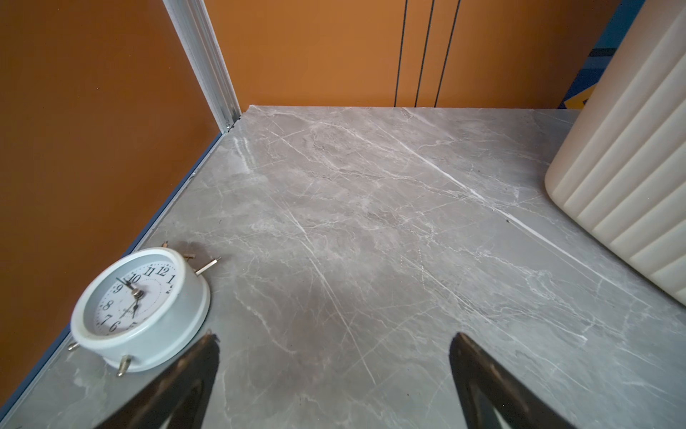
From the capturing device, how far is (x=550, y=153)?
0.33m

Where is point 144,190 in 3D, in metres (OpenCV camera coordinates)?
(-0.275, -0.027, 0.349)

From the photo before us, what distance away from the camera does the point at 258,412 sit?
17.5 centimetres

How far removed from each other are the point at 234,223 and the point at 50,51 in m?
0.24

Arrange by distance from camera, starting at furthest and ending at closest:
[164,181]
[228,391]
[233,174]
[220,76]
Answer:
[220,76] > [164,181] > [233,174] > [228,391]

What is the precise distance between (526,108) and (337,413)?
51.3cm

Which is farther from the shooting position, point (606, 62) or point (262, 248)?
point (606, 62)

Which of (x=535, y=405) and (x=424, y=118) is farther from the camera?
(x=424, y=118)

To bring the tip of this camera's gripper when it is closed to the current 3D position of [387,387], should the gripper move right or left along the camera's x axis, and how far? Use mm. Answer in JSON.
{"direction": "right", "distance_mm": 40}

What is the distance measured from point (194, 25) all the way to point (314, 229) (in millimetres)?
389

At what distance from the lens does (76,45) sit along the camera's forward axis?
0.865 ft

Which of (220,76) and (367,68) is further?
(220,76)

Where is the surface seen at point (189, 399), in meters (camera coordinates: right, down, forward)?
(-0.047, 0.058, 0.079)

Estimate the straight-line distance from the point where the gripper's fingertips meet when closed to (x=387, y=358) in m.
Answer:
0.12

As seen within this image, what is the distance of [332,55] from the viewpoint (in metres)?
0.42

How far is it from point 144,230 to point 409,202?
37.3 centimetres

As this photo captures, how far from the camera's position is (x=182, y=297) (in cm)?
19.5

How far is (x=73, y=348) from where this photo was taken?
0.698 feet

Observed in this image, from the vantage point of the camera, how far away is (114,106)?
306mm

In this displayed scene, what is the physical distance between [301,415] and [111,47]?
1.414 ft

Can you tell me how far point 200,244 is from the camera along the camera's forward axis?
0.28 m

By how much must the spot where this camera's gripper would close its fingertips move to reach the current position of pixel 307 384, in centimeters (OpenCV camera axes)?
(-2.0, 7.3, 9.0)

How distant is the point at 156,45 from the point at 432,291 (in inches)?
19.02

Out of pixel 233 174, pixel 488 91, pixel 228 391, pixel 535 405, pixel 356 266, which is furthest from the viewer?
pixel 488 91

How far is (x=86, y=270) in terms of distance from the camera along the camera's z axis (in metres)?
0.28

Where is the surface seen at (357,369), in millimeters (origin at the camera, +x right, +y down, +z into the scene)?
(18, 116, 188)

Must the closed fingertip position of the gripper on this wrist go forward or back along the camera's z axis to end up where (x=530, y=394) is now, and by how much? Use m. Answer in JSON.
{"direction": "back", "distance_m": 0.030}
